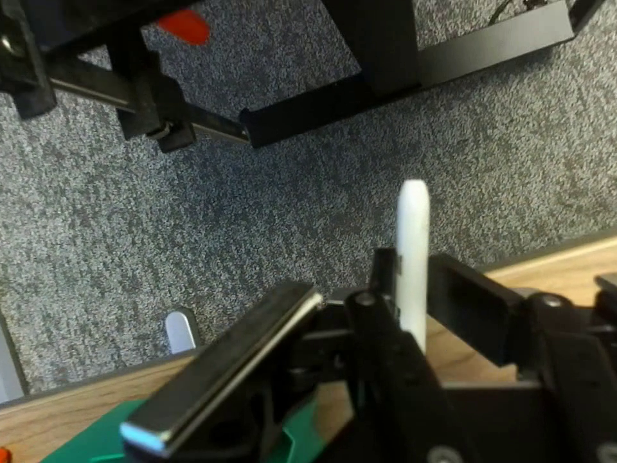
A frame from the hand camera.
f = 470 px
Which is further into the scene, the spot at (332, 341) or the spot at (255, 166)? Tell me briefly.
The spot at (255, 166), it's more distant.
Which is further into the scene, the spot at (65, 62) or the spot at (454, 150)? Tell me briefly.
The spot at (454, 150), it's more distant.
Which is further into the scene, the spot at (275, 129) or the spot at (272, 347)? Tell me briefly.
The spot at (275, 129), it's more distant.
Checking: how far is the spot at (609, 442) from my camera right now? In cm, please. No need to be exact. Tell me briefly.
The spot at (609, 442) sits about 7 centimetres away.
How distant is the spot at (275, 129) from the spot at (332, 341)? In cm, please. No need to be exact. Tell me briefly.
I get 85 centimetres.
